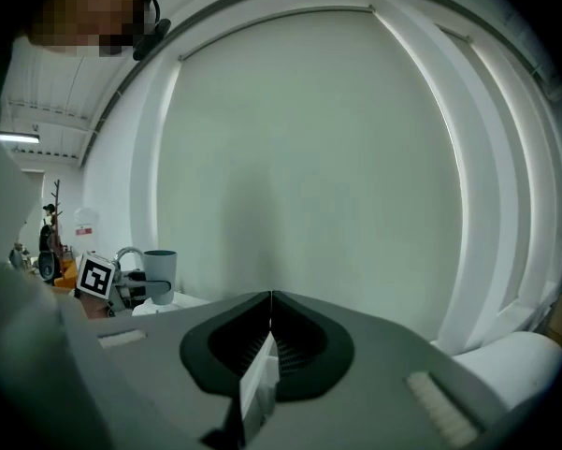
<question>Guess how far the spot at pixel [232, 194] is from the lens. Round it.</question>
<answer>The z-distance from the camera to the spot at pixel [232, 194] is 0.53m.</answer>
<question>Work out how far the spot at pixel [253, 238] is from the camera's viewpoint. Round it.</question>
<answer>The depth of the spot at pixel [253, 238] is 0.52m.</answer>
<question>Which has more distance from the camera: the spot at pixel [352, 198] or the cup seen at [160, 272]?</question>
<answer>Comparing how far the cup seen at [160, 272] and the spot at pixel [352, 198] are from the camera, the farther is the spot at pixel [352, 198].</answer>
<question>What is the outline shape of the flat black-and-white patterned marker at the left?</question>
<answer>A square</answer>
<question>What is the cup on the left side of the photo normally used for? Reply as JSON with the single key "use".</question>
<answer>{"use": "holding drinks"}</answer>
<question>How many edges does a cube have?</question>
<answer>A cube has 12 edges.</answer>
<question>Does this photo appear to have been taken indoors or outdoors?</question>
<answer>It appears to have been taken indoors, in a room with pale walls and a ceiling light.</answer>
